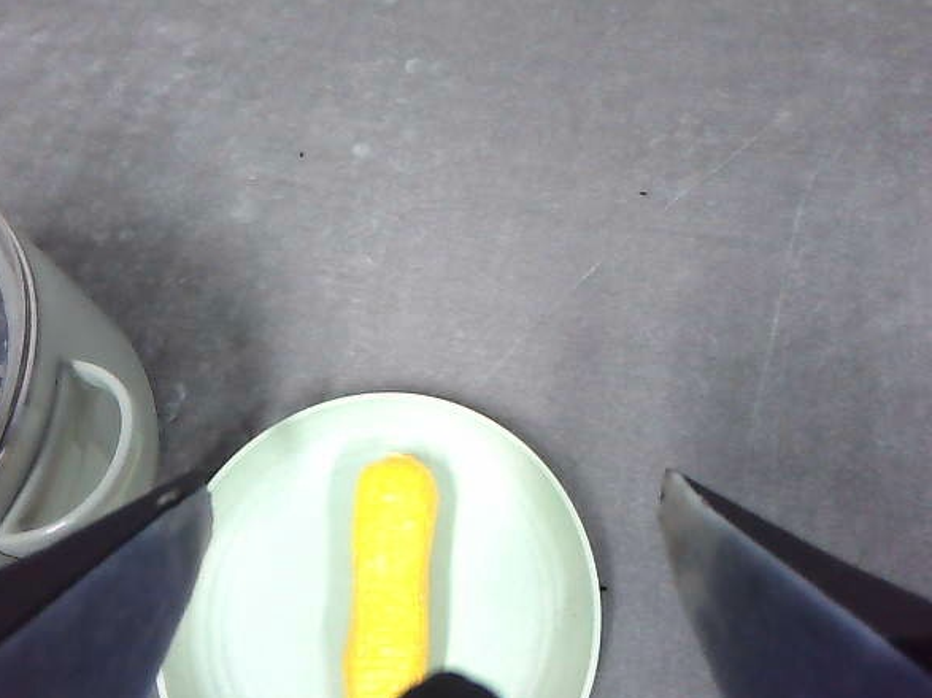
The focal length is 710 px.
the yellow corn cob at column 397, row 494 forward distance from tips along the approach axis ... 16.6 cm.
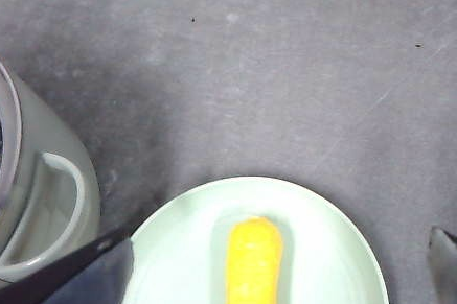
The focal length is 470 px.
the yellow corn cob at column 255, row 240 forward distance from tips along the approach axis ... 16.8 cm.
